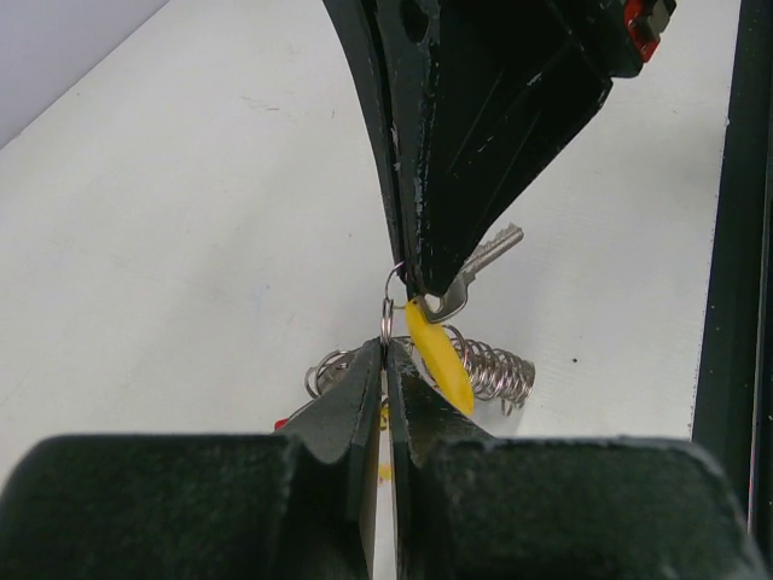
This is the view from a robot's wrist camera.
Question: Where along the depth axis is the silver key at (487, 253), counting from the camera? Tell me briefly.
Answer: 0.156 m from the camera.

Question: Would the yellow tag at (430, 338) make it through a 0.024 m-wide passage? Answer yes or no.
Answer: yes

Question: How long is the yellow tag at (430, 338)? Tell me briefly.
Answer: It's 0.044 m long.

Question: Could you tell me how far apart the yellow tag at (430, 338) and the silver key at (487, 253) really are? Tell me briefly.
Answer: Looks like 0.034 m.

